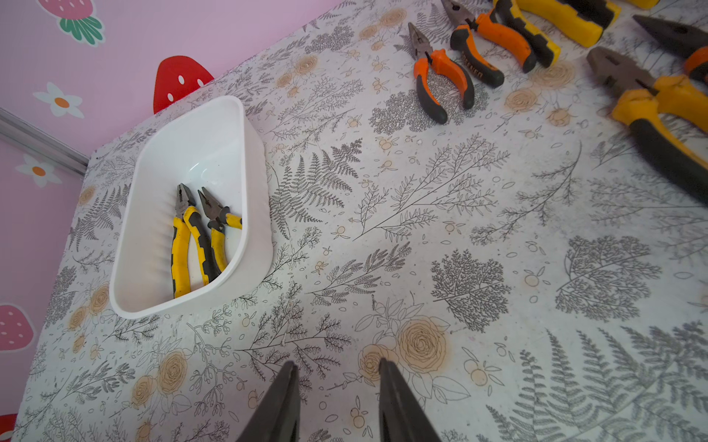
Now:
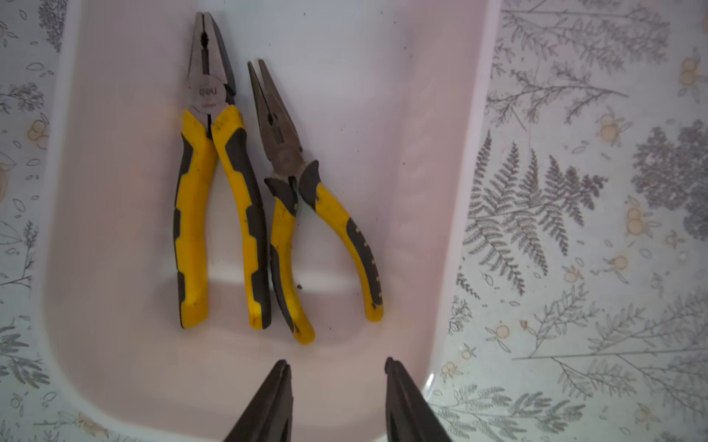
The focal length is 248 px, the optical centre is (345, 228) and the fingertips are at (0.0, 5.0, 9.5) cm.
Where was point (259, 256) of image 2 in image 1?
[206, 254]
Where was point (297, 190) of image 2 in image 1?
[220, 221]
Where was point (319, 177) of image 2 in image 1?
[229, 211]
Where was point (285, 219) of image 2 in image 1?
[216, 234]
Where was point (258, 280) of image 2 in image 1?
[206, 265]
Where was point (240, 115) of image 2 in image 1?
[194, 207]
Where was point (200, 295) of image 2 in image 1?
[183, 287]
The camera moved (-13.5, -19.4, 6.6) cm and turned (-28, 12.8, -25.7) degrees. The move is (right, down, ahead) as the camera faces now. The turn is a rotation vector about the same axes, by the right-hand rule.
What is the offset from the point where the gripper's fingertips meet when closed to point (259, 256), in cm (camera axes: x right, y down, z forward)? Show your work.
Same point in image 1: (206, 254)
Lens distortion: small
Corrected for the turn = (206, 254) rotated by (28, -12.8, 25.7) degrees = (127, 18)
Disparity in y = 18 - 256 = -238 px
Pixels from centre = 18 - 228 = -210 px
Depth = (focal length * move down - pixels from centre * move ahead) / disparity = (248 * (-19.4) - (-210) * 6.6) / (-238) = (-4811.2 - (-1386)) / (-238) = -3425.2 / (-238) = 14.4 cm
Right of the camera = (x - centre x) * depth / focal length = (259 - 345) * 14.4 / 248 = -5.0 cm
Down from the camera = (y - centre y) * depth / focal length = (256 - 228) * 14.4 / 248 = 1.6 cm
Offset = (right, down, depth) - fingertips = (-5.0, 1.6, 14.4) - (0.0, 5.0, 9.5) = (-5.0, -3.4, 4.9) cm
Between the fingers? no
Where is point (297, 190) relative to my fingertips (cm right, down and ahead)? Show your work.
Same point in image 1: (220, 221)
Lens distortion: small
Corrected for the turn = (220, 221) rotated by (28, -12.8, 25.7) degrees = (155, -23)
Disparity in y = -23 - 190 = -213 px
Pixels from centre = -23 - 228 = -251 px
Depth = (focal length * move down - pixels from centre * move ahead) / disparity = (248 * (-19.4) - (-251) * 6.6) / (-213) = (-4811.2 - (-1656.6)) / (-213) = -3154.6 / (-213) = 14.8 cm
Right of the camera: about -2.9 cm
Down from the camera: about -2.1 cm
Offset = (right, down, depth) - fingertips = (-2.9, -2.1, 14.8) - (0.0, 5.0, 9.5) = (-2.9, -7.1, 5.3) cm
Between the fingers? no
